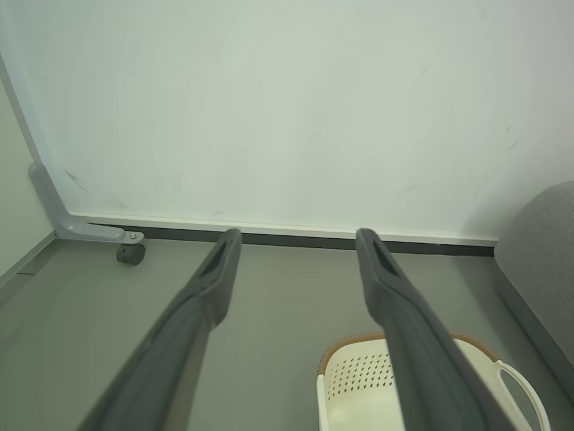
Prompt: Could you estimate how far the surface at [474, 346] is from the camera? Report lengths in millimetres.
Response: 446

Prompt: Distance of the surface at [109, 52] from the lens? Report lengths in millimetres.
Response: 559

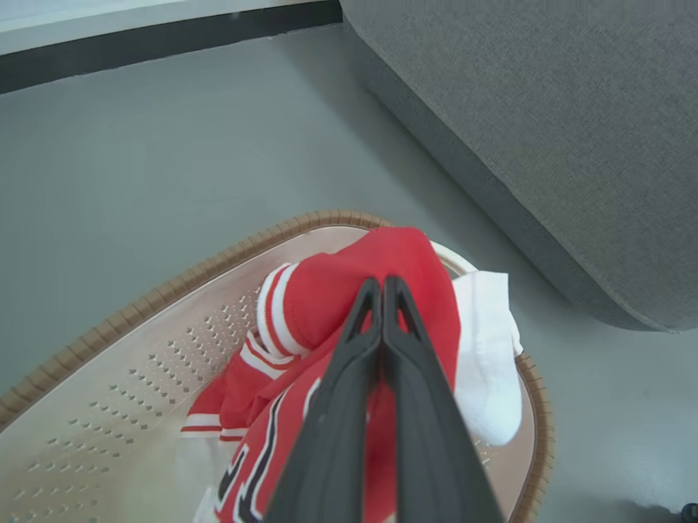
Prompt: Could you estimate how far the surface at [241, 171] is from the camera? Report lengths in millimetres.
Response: 405

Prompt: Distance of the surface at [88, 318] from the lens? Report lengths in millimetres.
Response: 298

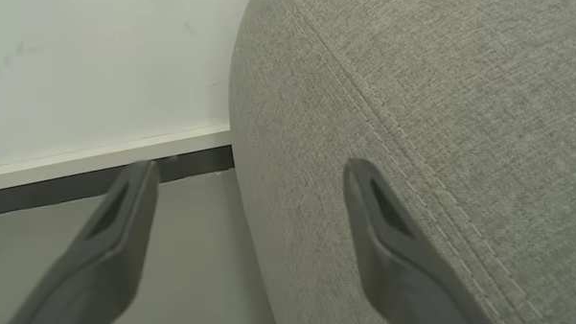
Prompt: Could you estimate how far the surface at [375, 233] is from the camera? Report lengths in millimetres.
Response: 85

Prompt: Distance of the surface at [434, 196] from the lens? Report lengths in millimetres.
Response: 144

